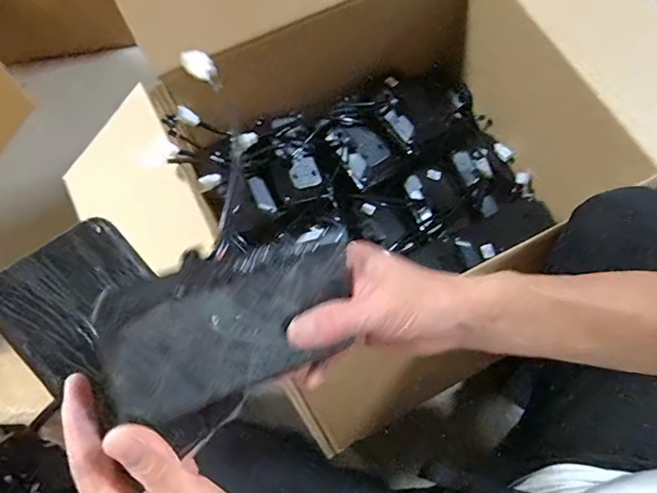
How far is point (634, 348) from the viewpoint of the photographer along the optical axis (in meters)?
0.376

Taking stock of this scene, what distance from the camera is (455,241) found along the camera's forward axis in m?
0.784

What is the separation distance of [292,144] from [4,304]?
55.2cm

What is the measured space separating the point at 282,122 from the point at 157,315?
22.27 inches

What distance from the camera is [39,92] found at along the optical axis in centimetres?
107.4

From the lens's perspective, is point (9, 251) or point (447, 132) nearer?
point (447, 132)

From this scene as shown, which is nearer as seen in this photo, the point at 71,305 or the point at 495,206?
the point at 71,305

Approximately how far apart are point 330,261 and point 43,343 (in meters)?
0.184

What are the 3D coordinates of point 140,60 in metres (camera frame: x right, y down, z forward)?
(-0.426, -0.423, 1.074)

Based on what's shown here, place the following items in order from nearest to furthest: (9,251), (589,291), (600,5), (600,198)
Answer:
1. (589,291)
2. (600,198)
3. (600,5)
4. (9,251)

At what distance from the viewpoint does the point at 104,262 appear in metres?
0.311

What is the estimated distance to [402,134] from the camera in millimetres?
810

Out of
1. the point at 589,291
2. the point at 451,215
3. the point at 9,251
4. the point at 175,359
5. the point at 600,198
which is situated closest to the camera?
the point at 175,359

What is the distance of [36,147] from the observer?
109.4 centimetres

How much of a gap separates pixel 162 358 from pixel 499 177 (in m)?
0.690

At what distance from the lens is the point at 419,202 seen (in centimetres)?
81.3

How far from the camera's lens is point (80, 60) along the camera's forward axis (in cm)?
106.5

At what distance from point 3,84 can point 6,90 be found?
1.4 cm

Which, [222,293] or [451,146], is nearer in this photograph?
[222,293]

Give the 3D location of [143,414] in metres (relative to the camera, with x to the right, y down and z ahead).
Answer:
(-0.112, 0.102, 0.287)

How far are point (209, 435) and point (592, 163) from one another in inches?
30.31

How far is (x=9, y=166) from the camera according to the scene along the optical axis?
42.14 inches

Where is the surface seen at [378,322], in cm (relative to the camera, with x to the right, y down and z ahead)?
(3.3, 5.0, 31.4)
